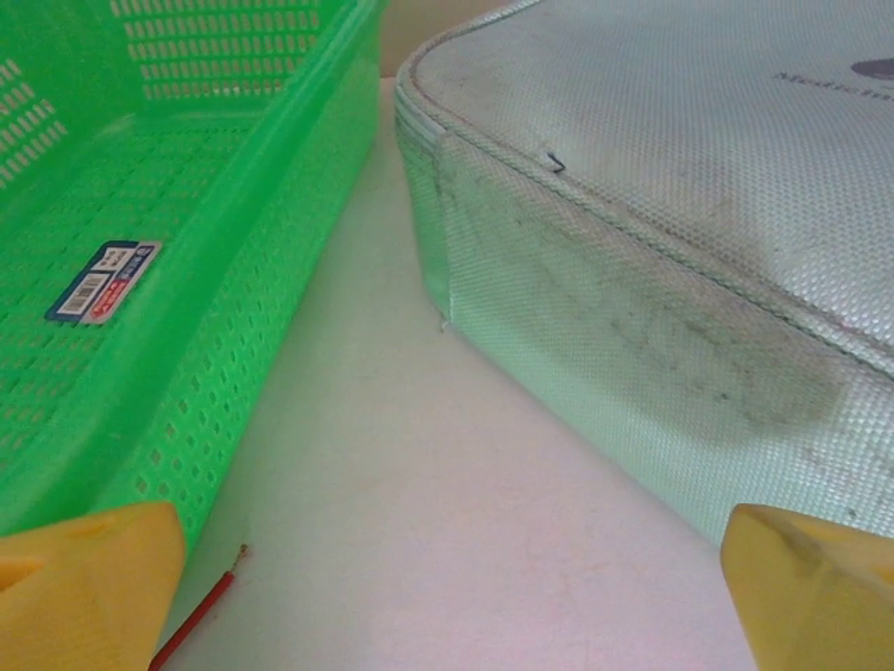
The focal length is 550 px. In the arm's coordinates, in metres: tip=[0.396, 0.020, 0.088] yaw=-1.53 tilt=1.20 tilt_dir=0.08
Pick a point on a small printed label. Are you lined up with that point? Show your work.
Small printed label: at (101, 287)
Spot straight below the gripper: (477, 641)
Error right in the picture ≈ -0.174 m
Error up in the picture ≈ 0.151 m
Picture right, in the arm's axes = (cos(yaw), sin(yaw)) = (cos(-1.53), sin(-1.53)) = (0.041, -0.999)
Picture up, in the arm's axes = (-sin(yaw), cos(yaw)) = (0.999, 0.041)
Move = error right · picture right + error up · picture up = -0.174 · (0.041, -0.999) + 0.151 · (0.999, 0.041) = (0.144, 0.180) m
Goal = tip + move = (0.396, 0.020) + (0.144, 0.180) = (0.540, 0.200) m
Length of the move = √(0.144² + 0.180²) = 0.231 m
Lined up (within 0.02 m)? 0.231 ≥ 0.02, so no
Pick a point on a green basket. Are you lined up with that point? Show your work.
Green basket: at (203, 129)
Spot straight below the gripper: (477, 641)
Error right in the picture ≈ -0.167 m
Error up in the picture ≈ 0.297 m
Picture right, in the arm's axes = (cos(yaw), sin(yaw)) = (cos(-1.53), sin(-1.53)) = (0.041, -0.999)
Picture up, in the arm's axes = (-sin(yaw), cos(yaw)) = (0.999, 0.041)
Move = error right · picture right + error up · picture up = -0.167 · (0.041, -0.999) + 0.297 · (0.999, 0.041) = (0.290, 0.179) m
Goal = tip + move = (0.396, 0.020) + (0.290, 0.179) = (0.686, 0.199) m
Length of the move = √(0.290² + 0.179²) = 0.341 m
Lined up (within 0.02 m)? 0.341 ≥ 0.02, so no
